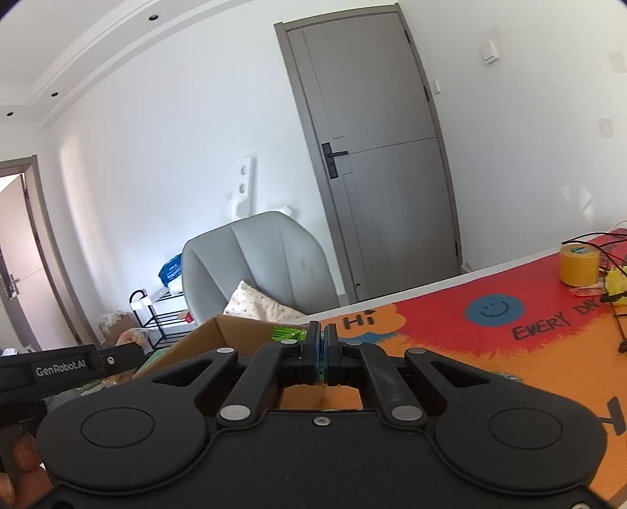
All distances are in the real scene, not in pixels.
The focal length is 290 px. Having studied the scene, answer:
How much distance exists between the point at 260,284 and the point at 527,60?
1203 millimetres

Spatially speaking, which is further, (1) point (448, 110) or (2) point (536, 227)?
(1) point (448, 110)

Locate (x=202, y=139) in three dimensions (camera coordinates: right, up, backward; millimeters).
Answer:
(-793, 786, -1713)

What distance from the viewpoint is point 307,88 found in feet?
5.26

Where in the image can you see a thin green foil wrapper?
(288, 334)

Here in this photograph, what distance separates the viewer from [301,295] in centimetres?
94.6

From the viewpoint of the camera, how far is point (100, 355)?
10.7 cm

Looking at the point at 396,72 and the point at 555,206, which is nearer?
the point at 555,206

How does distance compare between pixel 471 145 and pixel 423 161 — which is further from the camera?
pixel 423 161

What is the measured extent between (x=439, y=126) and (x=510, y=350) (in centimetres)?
172.5

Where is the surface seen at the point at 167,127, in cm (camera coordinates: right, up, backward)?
(-107.4, 91.5, -168.3)

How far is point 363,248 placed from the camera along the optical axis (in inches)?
75.29

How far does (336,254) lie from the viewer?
1919 millimetres

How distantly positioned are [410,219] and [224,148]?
4.271 ft

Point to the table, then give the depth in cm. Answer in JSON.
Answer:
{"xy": [451, 340], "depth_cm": 34.8}

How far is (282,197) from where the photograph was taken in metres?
1.82

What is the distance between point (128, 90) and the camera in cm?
157.7

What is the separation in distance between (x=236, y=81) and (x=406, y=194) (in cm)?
134.5

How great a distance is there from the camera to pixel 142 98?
160.8cm
